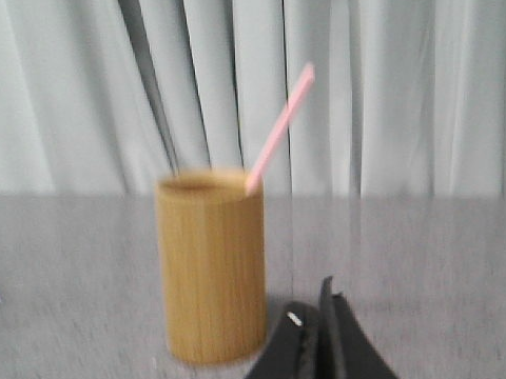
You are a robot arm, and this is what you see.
(1) Let me know whether the bamboo holder at pixel column 210, row 224 exceeds 3 centimetres in width. Write 1 for yes and 0 for no.
Solution: 1
(2) What's the distance from my viewpoint to the bamboo holder at pixel column 210, row 224 (cm)?
Solution: 36.2 centimetres
(3) What is the longest dimension of the bamboo holder at pixel column 210, row 224 (cm)?
Solution: 15.1 centimetres
